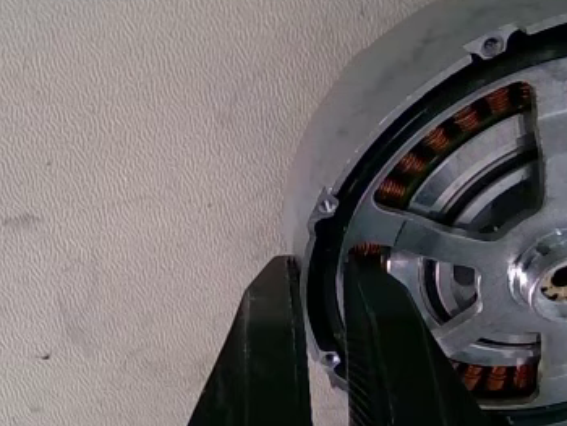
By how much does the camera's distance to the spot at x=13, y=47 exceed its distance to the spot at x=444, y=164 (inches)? About 1.0 in.
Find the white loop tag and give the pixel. No white loop tag visible.
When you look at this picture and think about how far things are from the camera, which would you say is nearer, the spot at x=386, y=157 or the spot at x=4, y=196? The spot at x=386, y=157.
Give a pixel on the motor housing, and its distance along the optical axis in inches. x=426, y=63, 3.5 in
